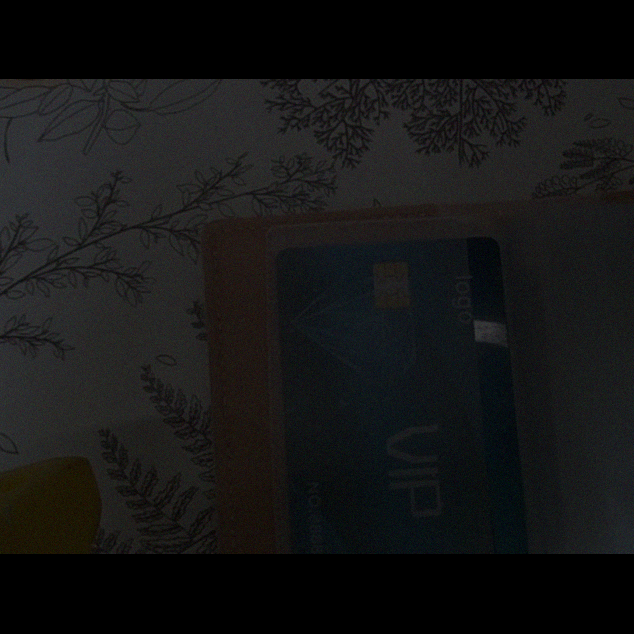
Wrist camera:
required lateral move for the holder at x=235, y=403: left
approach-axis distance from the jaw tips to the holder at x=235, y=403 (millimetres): 36
